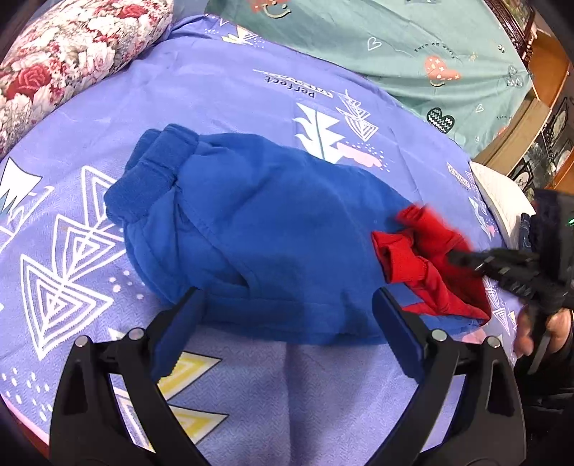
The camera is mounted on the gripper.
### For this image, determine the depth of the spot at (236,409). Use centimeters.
9.0 centimeters

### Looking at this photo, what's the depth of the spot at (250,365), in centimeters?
11.1 centimeters

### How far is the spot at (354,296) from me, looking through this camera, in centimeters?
15.2 centimeters

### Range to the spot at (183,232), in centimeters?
13.3 centimeters

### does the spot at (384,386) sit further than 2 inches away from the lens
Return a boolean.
True

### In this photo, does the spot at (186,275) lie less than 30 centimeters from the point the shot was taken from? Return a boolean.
True

